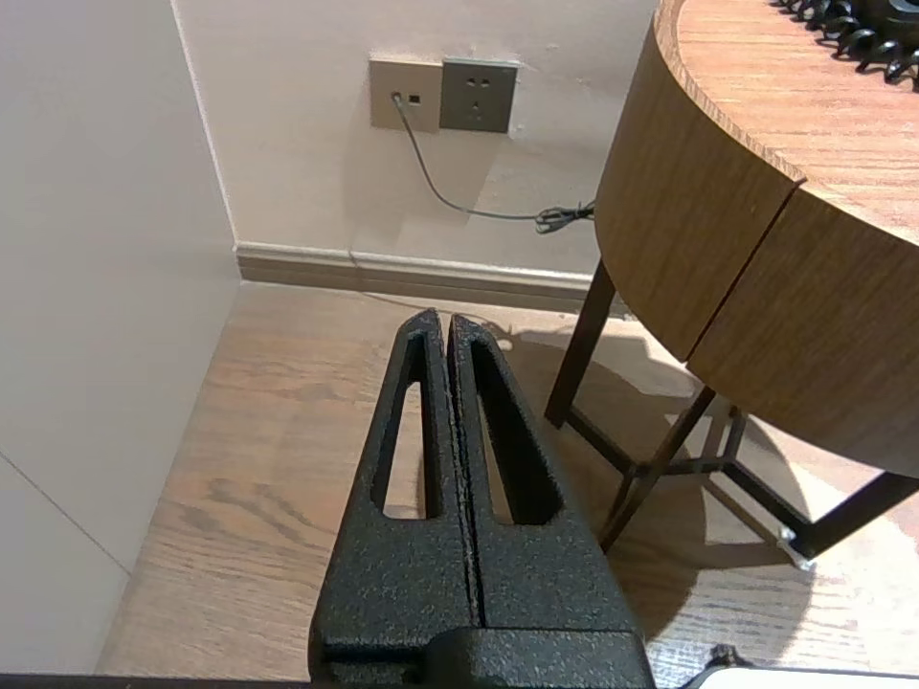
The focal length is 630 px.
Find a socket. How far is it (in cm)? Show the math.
Location: (480, 82)
Edge pixels: (441, 92), (512, 98)
Size in the image = √((512 − 441)² + (98 − 92)²) = 71 px
Physical size ≈ 8.2 cm
Depth = focal length × physical size / size in the image = 630 × 8.2 / 71 = 72.8 cm
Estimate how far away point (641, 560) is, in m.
0.76
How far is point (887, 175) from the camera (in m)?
0.31
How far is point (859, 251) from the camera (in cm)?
29.5
